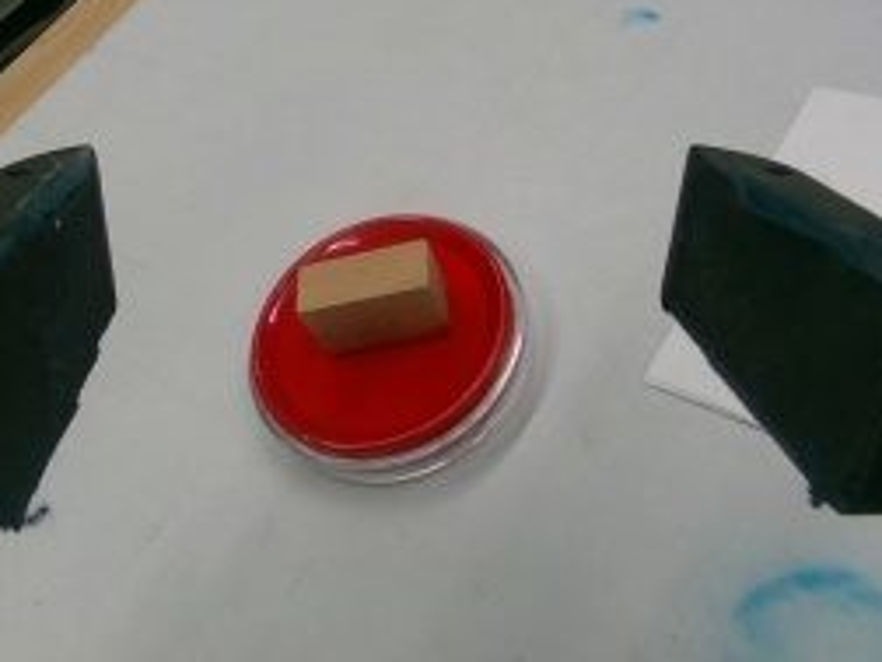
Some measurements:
The width of the small tan wooden block is 1.0 inches.
Taking its longest dimension, the small tan wooden block measures about 1.5 inches.
In reality, the red ink dish is 3.0 inches wide.
